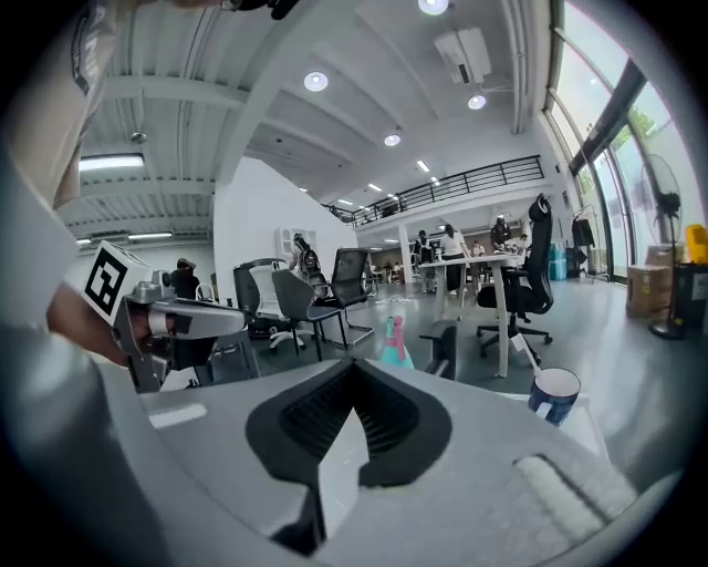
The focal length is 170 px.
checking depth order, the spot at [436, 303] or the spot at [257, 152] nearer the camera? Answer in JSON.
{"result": "spot at [436, 303]"}

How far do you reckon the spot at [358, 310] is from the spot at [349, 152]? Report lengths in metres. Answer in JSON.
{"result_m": 6.44}

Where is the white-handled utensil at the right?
It is standing in the dark blue cup.

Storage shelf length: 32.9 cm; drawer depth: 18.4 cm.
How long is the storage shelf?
32.9 cm

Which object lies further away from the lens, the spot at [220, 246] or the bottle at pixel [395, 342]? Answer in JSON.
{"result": "spot at [220, 246]"}

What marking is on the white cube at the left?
It has a black-and-white square marker pattern, like a printed tag.

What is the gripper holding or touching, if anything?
A thin, flat white piece

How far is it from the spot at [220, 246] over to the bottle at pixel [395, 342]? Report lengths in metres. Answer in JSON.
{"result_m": 2.76}

